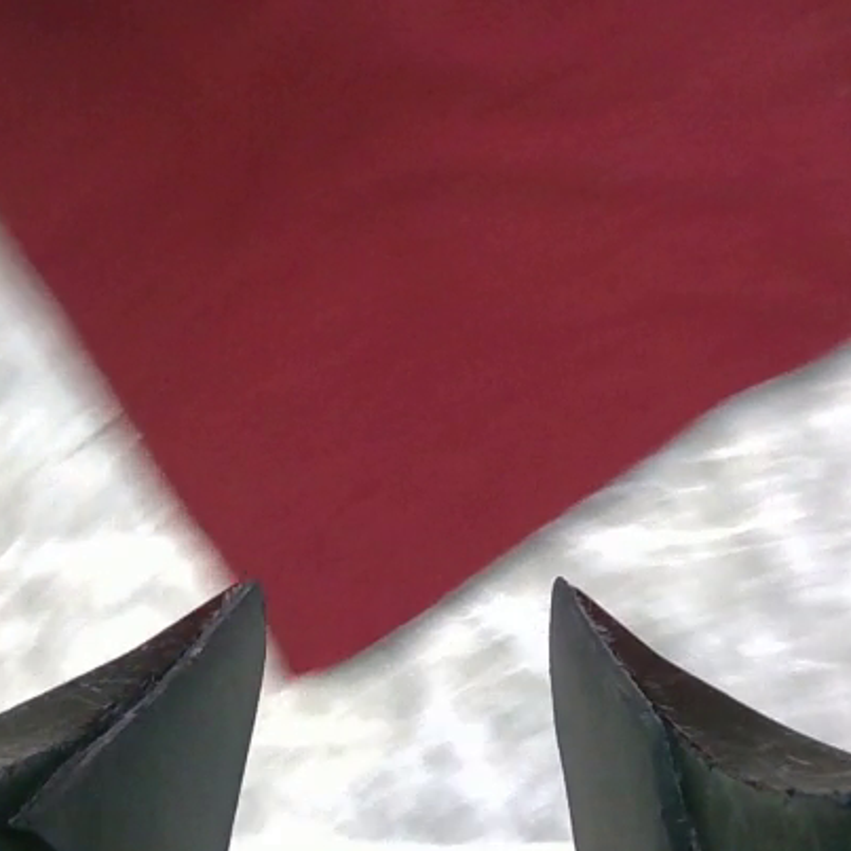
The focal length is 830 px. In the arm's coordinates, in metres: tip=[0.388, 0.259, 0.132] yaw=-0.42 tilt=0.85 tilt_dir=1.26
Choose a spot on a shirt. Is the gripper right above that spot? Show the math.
Shirt: pixel (417, 254)
Spot straight below the gripper: (464, 549)
Offset right in the picture ≈ -0.014 m
Offset up in the picture ≈ 0.090 m
Picture right, in the arm's axes = (cos(yaw), sin(yaw)) = (cos(-0.42), sin(-0.42)) = (0.913, -0.408)
Picture up, in the arm's axes = (-sin(yaw), cos(yaw)) = (0.408, 0.913)
Move = offset right * picture right + offset up * picture up = -0.014 * (0.913, -0.408) + 0.090 * (0.408, 0.913) = (0.024, 0.088) m
Target = tip + move = (0.388, 0.259) + (0.024, 0.088) = (0.412, 0.347) m
Distance to move = sqrt(0.024^2 + 0.088^2) = 0.091 m
Lined up (within 0.02 m)? 0.091 >= 0.02, so no
